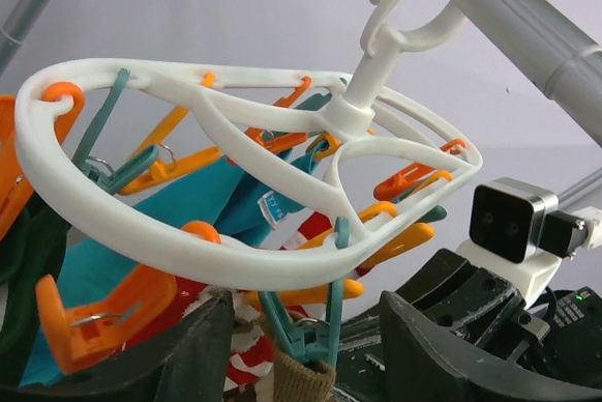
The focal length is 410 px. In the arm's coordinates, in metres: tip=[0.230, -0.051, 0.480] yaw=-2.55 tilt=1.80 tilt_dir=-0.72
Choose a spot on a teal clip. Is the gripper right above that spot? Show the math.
Teal clip: at (309, 339)
Where the gripper would land: (304, 301)
Gap right in the picture ≈ 0.019 m
Gap up in the picture ≈ 0.005 m, after correcting for the viewing angle (in raw pixels, the point is below the landing spot)
Picture right, in the arm's axes = (cos(yaw), sin(yaw)) = (cos(-2.55), sin(-2.55)) = (-0.830, -0.558)
Picture up, in the arm's axes = (-sin(yaw), cos(yaw)) = (0.558, -0.830)
Move = gap right × picture right + gap up × picture up = 0.019 × (-0.830, -0.558) + 0.005 × (0.558, -0.830) = (-0.013, -0.015) m
Goal = tip + move = (0.230, -0.051) + (-0.013, -0.015) = (0.217, -0.066) m
Length of the move = √((-0.013)² + (-0.015)²) = 0.01985 m
Lined up (within 0.02 m)? 0.01985 < 0.02, so yes
